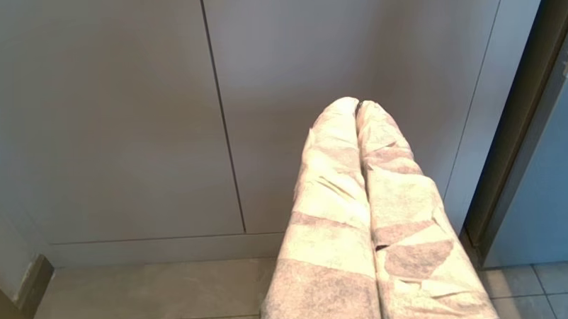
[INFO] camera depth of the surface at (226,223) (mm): 1087
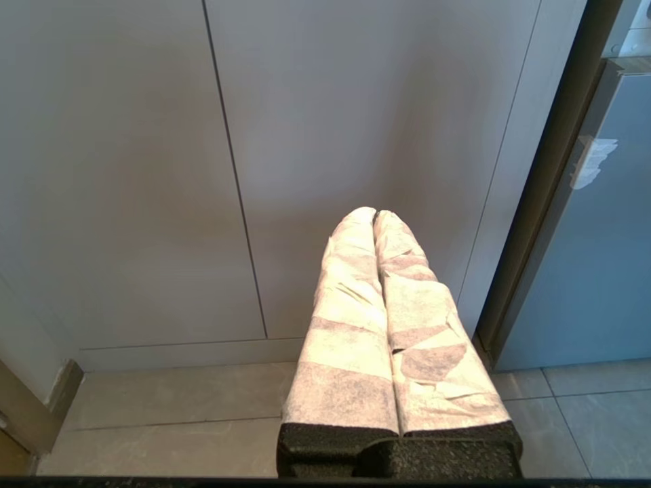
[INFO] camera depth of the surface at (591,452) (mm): 994
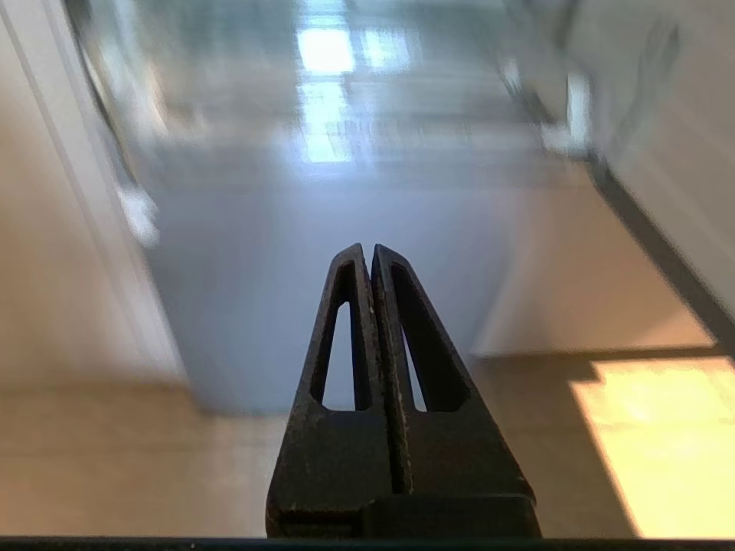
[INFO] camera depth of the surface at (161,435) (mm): 1127
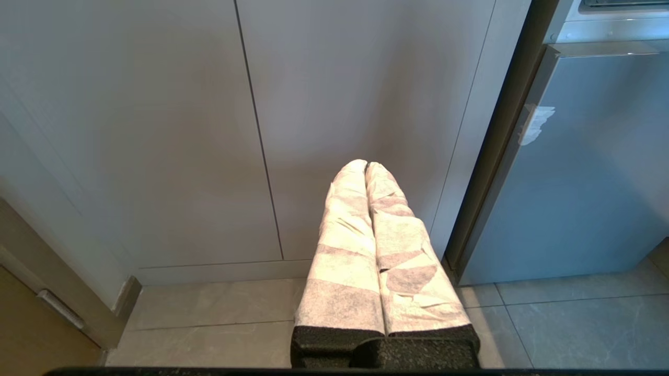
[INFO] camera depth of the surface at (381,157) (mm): 825
